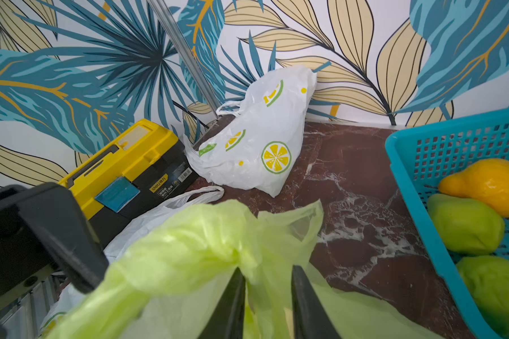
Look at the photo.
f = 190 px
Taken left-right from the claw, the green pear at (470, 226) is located 0.25 meters to the right.
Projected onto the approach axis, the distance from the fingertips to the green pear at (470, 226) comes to 0.12 meters.
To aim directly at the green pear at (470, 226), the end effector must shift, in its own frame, down.
